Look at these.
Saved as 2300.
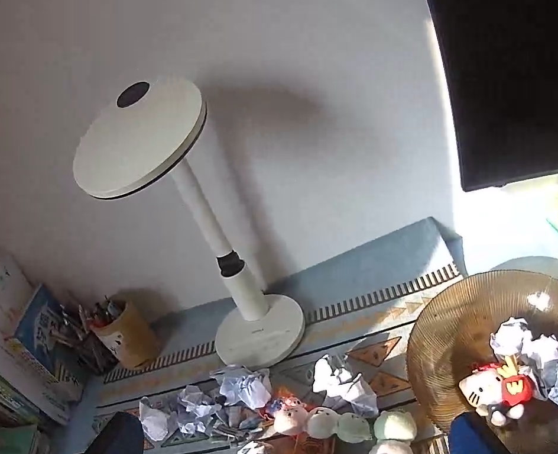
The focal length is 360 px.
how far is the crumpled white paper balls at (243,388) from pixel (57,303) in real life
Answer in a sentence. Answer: Going straight from pixel (57,303) to the crumpled white paper balls at (243,388) covers 46.2 cm.
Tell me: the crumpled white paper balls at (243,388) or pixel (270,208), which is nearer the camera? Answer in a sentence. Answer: Looking at the crumpled white paper balls at (243,388) and pixel (270,208), the camera sits closer to the crumpled white paper balls at (243,388).
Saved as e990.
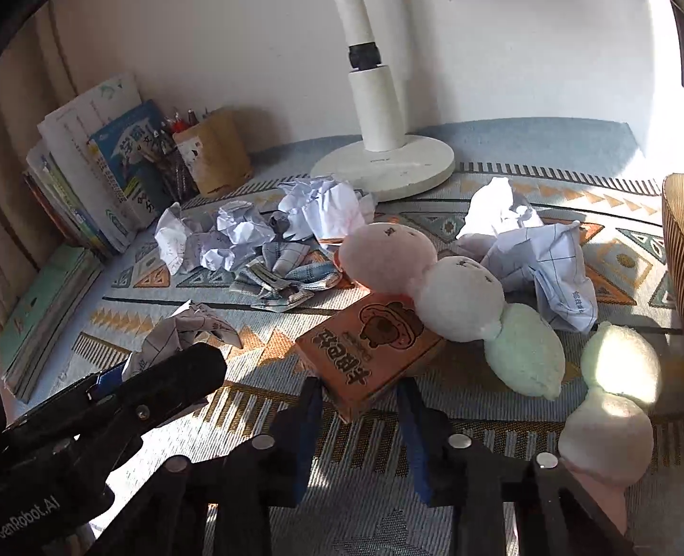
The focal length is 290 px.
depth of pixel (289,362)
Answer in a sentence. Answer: Relative to the camera, pixel (289,362) sits at a depth of 16.3 cm.
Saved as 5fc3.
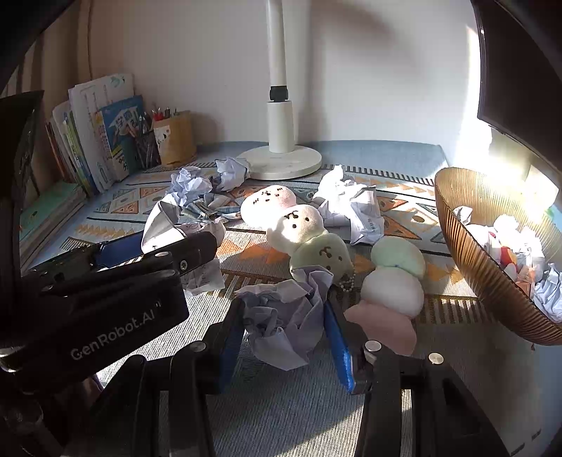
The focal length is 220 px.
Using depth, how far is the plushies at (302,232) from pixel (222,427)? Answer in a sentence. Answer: From the plushies at (302,232) to pixel (222,427) it is 15.5 cm.
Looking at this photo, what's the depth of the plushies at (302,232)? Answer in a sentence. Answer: Relative to the camera, the plushies at (302,232) sits at a depth of 17.2 cm.
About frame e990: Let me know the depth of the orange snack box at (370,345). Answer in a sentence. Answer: The range from the camera to the orange snack box at (370,345) is 11.5 cm.
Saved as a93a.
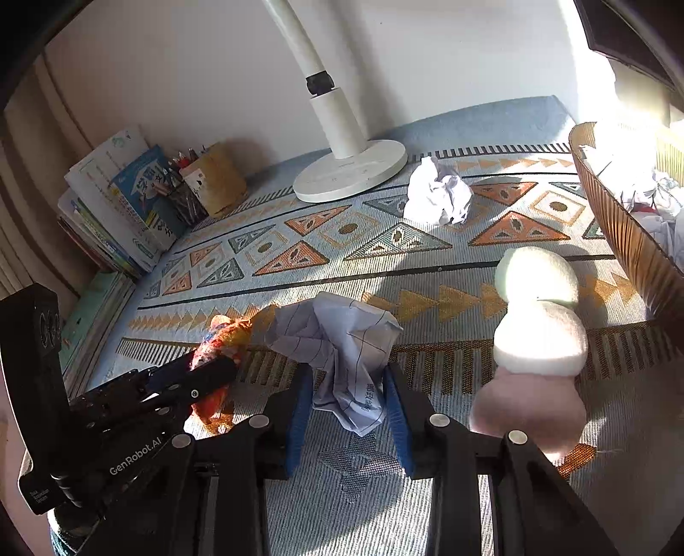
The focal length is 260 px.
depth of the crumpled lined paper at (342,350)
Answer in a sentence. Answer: In camera coordinates, the crumpled lined paper at (342,350) has a depth of 11.7 cm.
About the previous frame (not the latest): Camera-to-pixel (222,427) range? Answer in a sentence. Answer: Seen from the camera, pixel (222,427) lies at a depth of 9.5 cm.
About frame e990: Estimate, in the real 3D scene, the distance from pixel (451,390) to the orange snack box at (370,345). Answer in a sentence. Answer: The 3D distance between pixel (451,390) and the orange snack box at (370,345) comes to 5.0 cm.
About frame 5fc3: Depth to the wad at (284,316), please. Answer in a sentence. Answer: Relative to the camera, the wad at (284,316) sits at a depth of 10.8 cm.
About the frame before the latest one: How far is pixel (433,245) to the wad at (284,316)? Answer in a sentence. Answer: Going straight from pixel (433,245) to the wad at (284,316) covers 20.0 cm.
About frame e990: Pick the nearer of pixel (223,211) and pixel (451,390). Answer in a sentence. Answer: For pixel (223,211) versus pixel (451,390), closer to the camera is pixel (451,390).
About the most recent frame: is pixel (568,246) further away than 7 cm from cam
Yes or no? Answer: yes
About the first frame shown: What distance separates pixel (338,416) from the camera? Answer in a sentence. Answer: Looking through the camera, pixel (338,416) is about 37.7 cm away.
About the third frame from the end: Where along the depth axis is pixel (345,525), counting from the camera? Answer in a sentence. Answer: Pixel (345,525) is at a depth of 9.3 cm.
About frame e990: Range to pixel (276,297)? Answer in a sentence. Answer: Pixel (276,297) appears at a camera distance of 19.1 cm.
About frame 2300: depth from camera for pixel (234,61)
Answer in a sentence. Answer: Pixel (234,61) is at a depth of 47.4 cm.
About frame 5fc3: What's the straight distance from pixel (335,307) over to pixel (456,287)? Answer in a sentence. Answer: Pixel (335,307) and pixel (456,287) are 15.4 cm apart.
